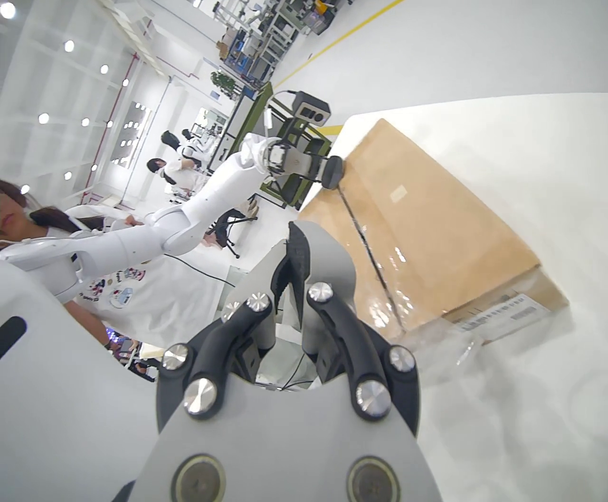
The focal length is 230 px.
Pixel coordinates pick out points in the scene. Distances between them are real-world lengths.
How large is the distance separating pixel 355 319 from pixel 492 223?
192mm

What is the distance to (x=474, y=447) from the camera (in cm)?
25.1

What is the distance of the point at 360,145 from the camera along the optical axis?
38.1cm

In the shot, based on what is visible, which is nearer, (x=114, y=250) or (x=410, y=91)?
(x=114, y=250)

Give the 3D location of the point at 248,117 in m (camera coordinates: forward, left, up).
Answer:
(1.719, 0.349, 0.955)

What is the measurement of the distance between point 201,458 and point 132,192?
22.892 ft

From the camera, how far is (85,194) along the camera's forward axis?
5.431 meters

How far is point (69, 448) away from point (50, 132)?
6393 mm

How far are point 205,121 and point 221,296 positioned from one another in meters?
5.915

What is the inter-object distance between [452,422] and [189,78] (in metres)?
7.307

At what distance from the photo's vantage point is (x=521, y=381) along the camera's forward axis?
23.8 centimetres

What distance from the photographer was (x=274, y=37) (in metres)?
4.679

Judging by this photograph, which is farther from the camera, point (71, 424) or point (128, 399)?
point (128, 399)

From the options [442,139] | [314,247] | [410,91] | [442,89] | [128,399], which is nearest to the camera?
[314,247]

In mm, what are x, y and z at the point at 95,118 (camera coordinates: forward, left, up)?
(5073, 4666, 2921)

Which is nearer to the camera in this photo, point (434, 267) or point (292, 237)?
point (292, 237)

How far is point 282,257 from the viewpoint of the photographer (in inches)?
4.37

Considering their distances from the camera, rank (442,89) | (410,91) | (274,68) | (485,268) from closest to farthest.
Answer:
(485,268) → (442,89) → (410,91) → (274,68)

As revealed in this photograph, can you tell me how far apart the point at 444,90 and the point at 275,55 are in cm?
509.9

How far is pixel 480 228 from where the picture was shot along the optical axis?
19.2 centimetres

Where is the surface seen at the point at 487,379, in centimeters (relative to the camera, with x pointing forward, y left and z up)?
(26.7, -25.1, -17.7)

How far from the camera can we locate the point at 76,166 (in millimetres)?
5123

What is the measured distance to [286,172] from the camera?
0.411 meters
